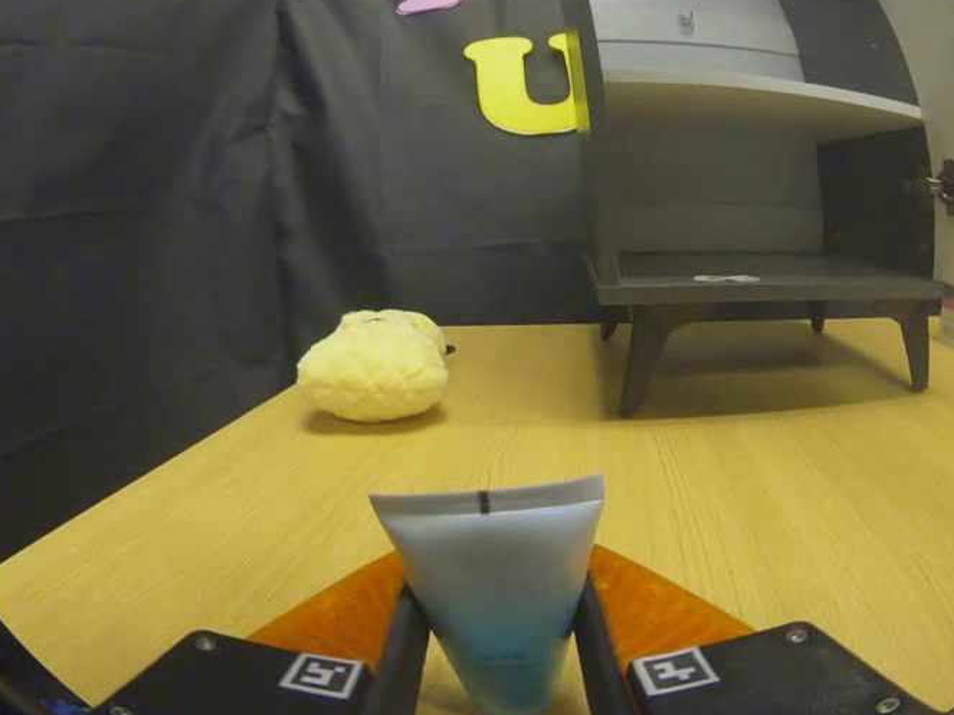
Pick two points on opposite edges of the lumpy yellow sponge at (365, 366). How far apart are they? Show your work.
True span ~ 12.9 cm
Edges: (298, 366), (448, 366)
Span in pixels = 448 - 298 = 150 px
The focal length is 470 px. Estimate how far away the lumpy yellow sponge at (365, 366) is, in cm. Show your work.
Distance = focal length * true span / span in pixels = 470 * 12.9 / 150 = 40.4 cm
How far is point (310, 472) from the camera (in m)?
0.30
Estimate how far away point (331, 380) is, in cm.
36.8
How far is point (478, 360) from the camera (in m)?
0.59
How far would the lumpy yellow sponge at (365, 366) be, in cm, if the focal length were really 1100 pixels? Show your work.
Distance = focal length * true span / span in pixels = 1100 * 12.9 / 150 = 94.6 cm
